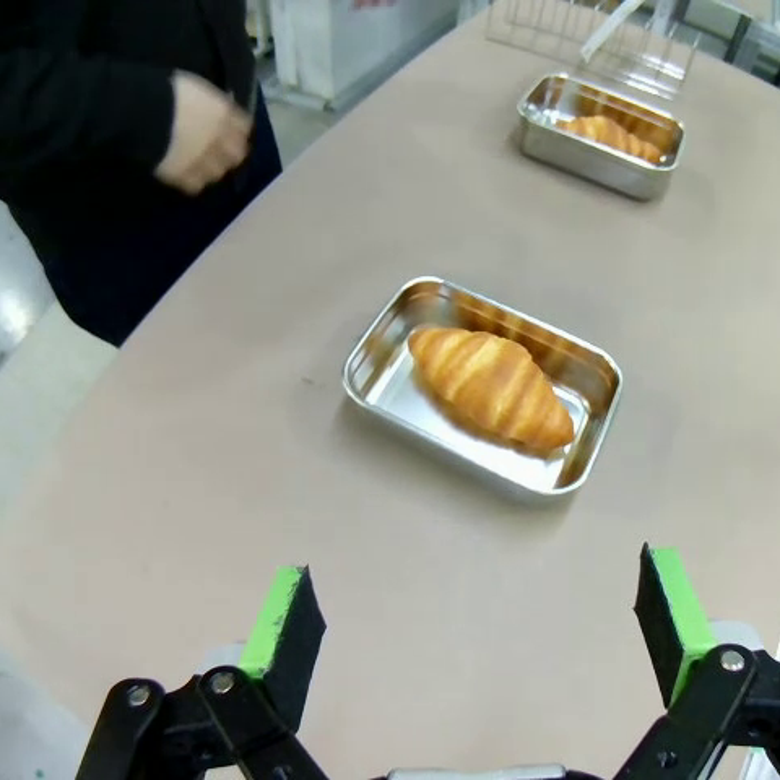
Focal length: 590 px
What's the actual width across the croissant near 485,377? About 2.9 in.
